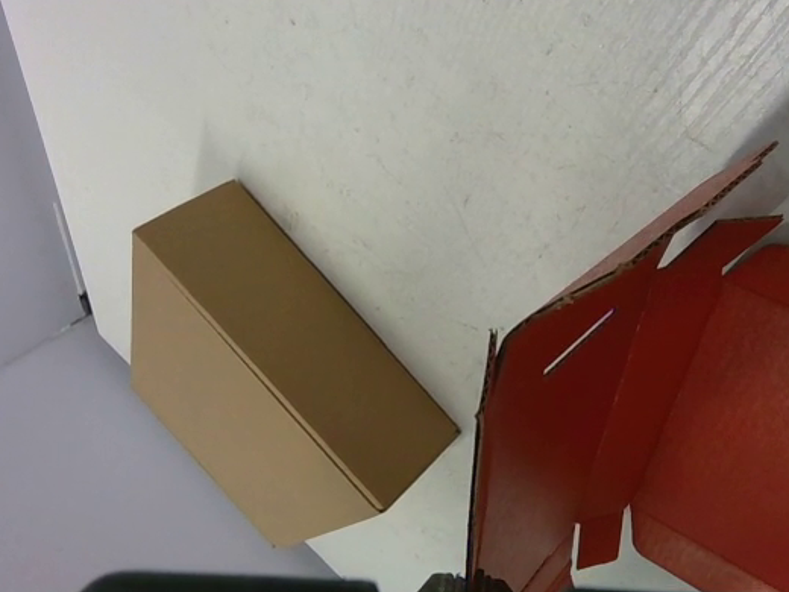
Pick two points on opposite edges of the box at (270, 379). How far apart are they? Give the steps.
Actual size ≈ 17.6 cm
Opposite edges: (136, 229), (384, 508)
Apparent size = sqrt((384 - 136)^2 + (508 - 229)^2) = 373 px
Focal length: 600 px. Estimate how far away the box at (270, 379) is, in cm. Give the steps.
Distance = focal length * actual size / apparent size = 600 * 17.6 / 373 = 28.3 cm
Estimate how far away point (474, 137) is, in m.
0.20
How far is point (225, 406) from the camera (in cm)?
34.4
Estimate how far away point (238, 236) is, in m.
0.30
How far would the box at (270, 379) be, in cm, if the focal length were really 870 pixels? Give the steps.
Distance = focal length * actual size / apparent size = 870 * 17.6 / 373 = 41.1 cm
